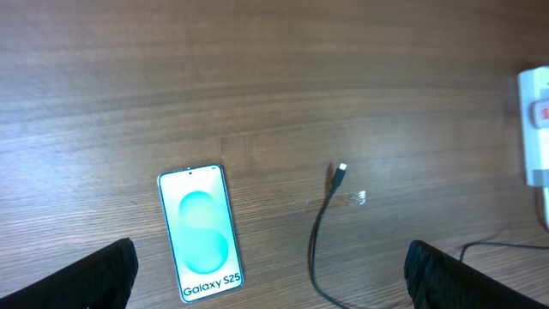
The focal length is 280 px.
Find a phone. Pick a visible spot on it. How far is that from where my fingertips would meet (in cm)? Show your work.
Where the fingertips would meet: pixel (272, 253), depth ≈ 9.5 cm
Phone: pixel (191, 187), depth ≈ 30.7 cm
Ahead = object depth − fingertip depth = 30.7 − 9.5 = 21.2 cm
Right of the fingertips ≈ -9.1 cm
Down from the fingertips ≈ 0.2 cm
Straight-line distance = √(ahead² + right² + down²) = √(21.2² + (-9.1)² + 0.2²) = 23.1 cm
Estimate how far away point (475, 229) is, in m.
0.446
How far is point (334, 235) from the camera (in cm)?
36.9
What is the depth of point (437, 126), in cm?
42.7
